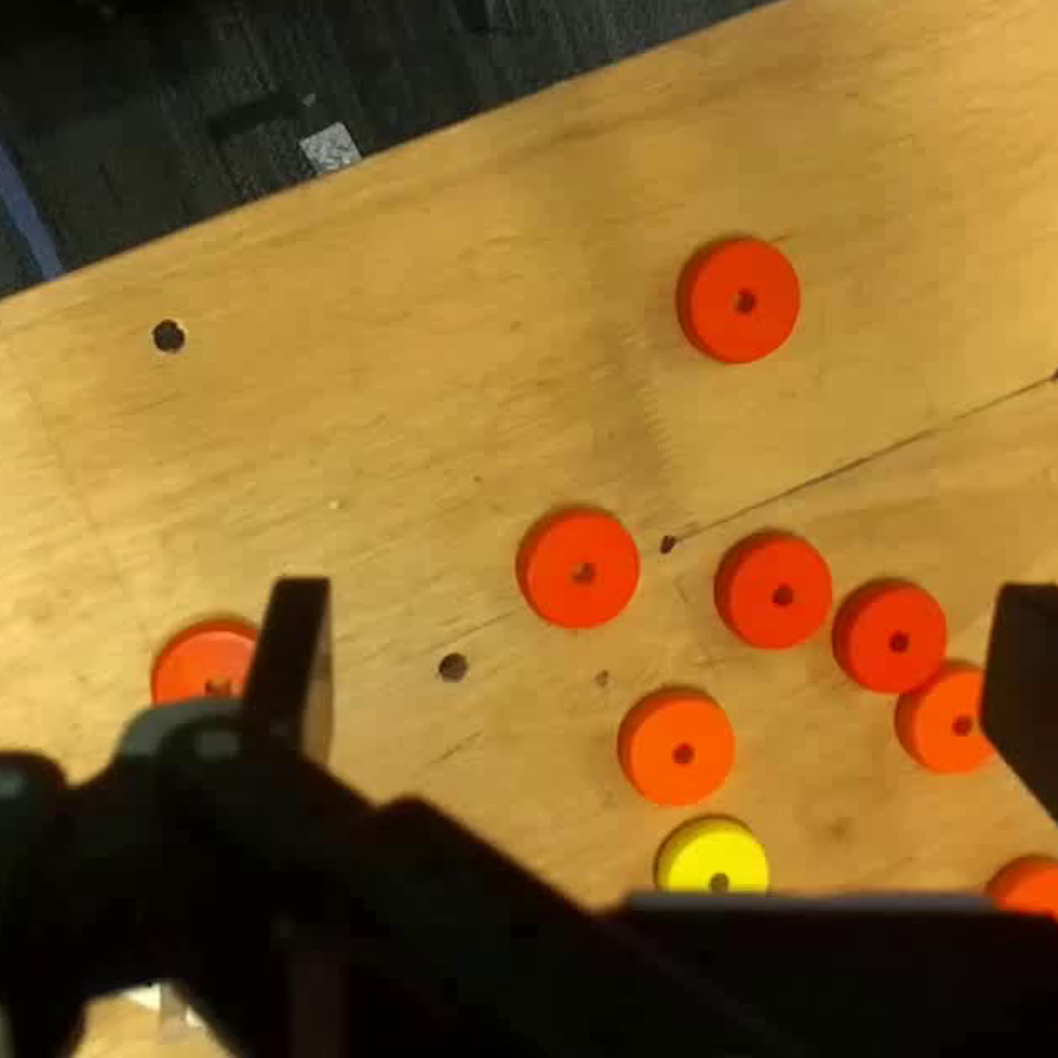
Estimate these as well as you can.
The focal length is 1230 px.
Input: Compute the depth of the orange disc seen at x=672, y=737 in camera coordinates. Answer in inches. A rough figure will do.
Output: approx. 15 in
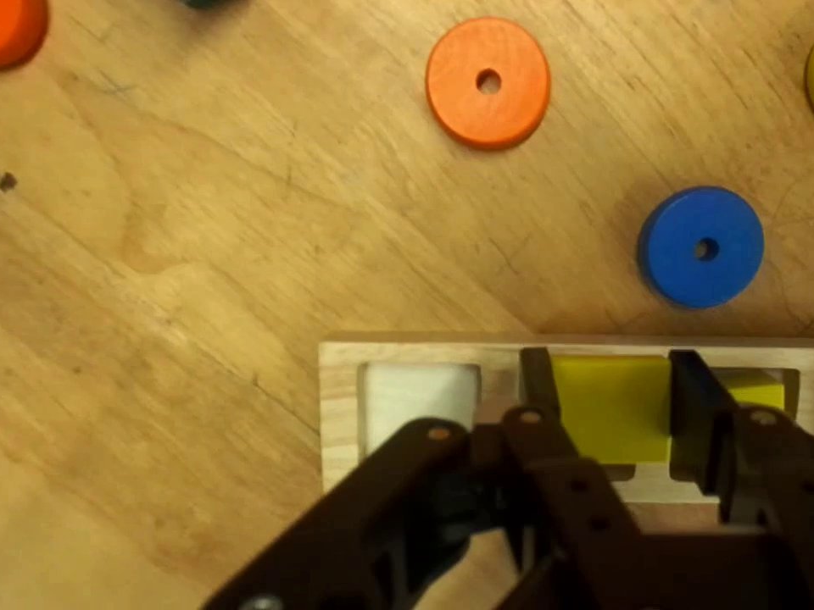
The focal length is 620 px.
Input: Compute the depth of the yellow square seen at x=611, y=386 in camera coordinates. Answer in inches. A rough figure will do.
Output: approx. 6 in
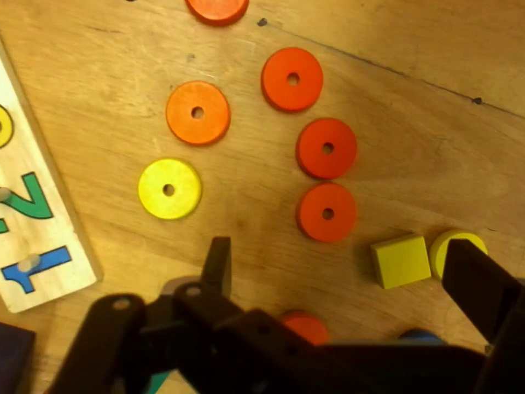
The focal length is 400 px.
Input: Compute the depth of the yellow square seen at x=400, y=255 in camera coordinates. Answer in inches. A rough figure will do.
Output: approx. 10 in
